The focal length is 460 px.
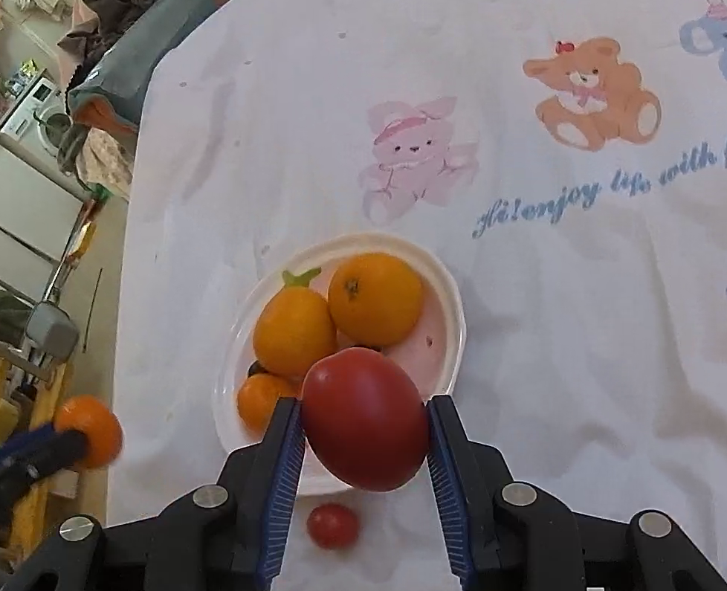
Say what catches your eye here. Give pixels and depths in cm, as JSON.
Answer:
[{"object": "bedsheet", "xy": [644, 320], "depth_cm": 22.1}]

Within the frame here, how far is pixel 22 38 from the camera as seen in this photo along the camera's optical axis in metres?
1.98

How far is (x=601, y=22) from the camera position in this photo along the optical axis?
33.1cm

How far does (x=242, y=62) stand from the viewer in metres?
0.61

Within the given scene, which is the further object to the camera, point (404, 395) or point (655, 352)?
point (655, 352)

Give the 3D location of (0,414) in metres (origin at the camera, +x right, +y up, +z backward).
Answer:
(-1.460, -0.479, -1.370)

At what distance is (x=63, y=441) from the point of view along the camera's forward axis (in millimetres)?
194

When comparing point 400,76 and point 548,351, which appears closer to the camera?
point 548,351

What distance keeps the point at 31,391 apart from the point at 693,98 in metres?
2.43

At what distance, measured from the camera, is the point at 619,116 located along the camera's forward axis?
285 mm

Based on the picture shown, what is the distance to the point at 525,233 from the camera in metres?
0.29

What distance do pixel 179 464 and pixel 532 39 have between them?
491 mm

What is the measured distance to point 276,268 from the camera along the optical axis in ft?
1.23

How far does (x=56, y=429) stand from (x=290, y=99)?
0.45 m

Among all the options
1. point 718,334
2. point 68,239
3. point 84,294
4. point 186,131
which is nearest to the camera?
point 718,334

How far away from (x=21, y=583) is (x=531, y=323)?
26.2 cm

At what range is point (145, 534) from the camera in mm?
67

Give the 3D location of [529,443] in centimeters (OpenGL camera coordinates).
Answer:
(8.9, -7.9, -22.6)
